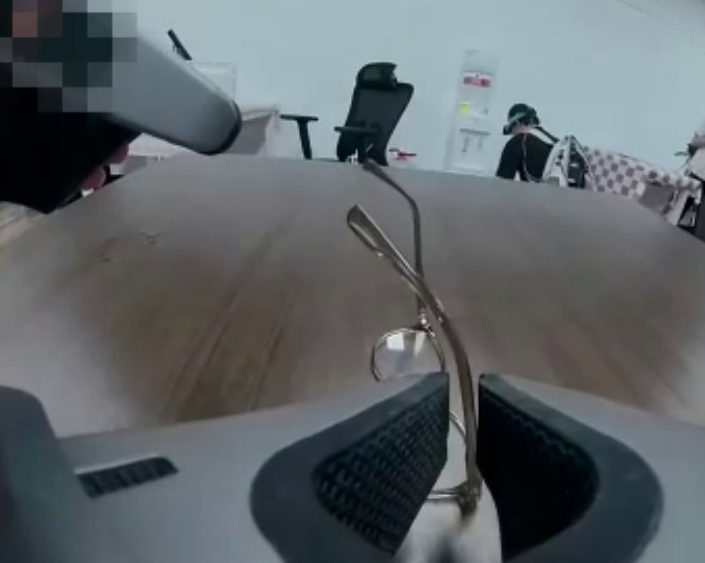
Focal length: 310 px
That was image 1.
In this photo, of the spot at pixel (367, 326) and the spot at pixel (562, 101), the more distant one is the spot at pixel (562, 101).
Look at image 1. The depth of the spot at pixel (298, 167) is 68 cm.
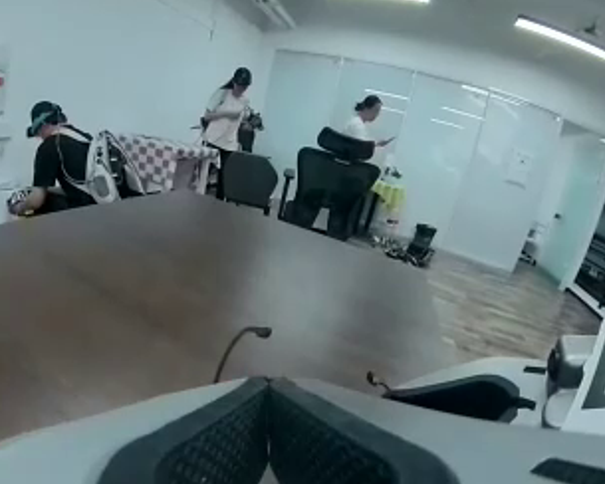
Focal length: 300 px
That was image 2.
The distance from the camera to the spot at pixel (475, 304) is 262 cm.
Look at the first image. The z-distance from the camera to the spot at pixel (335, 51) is 199 cm.
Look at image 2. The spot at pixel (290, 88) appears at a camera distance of 430 cm.
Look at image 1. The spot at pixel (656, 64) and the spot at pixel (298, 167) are 321 cm apart.
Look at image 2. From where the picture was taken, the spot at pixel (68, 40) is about 157 cm away.
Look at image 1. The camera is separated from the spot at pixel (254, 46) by 206 cm.
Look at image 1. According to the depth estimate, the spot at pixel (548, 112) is 193 cm from the camera.
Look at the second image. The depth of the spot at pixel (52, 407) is 19 cm.
